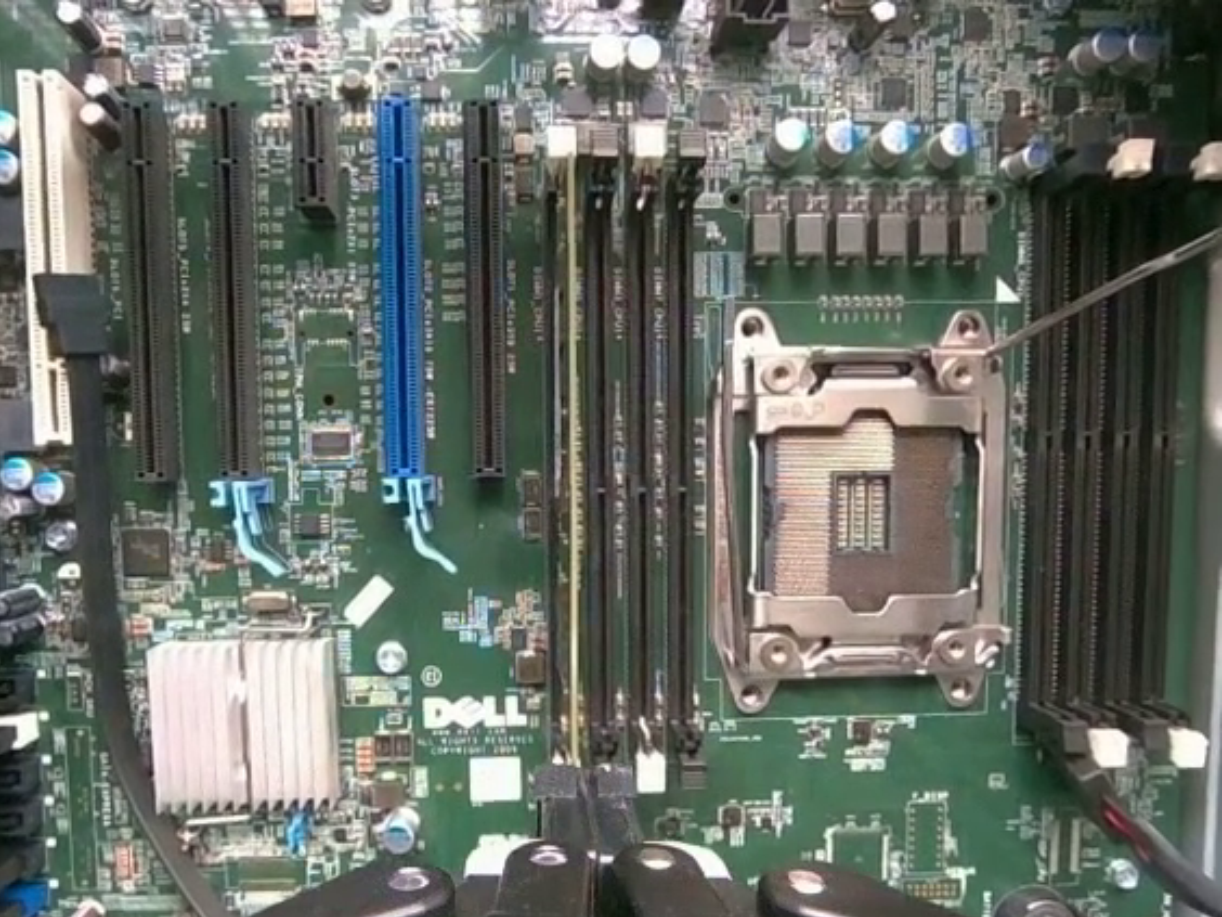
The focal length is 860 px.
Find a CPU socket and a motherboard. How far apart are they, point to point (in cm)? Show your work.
CPU socket: pixel (859, 456), depth ≈ 21.8 cm
Motherboard: pixel (568, 410), depth ≈ 21.5 cm
Offset in the image plane ≈ 7.6 cm
Depth offset = 21.8 - 21.5 = 0.3 cm
Straight-line distance = √(offset in the image plane² + depth offset²) = √(7.6² + 0.3²) = 7.6 cm
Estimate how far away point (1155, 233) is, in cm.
21.7
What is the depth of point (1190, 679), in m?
0.23
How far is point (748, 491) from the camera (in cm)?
21.9
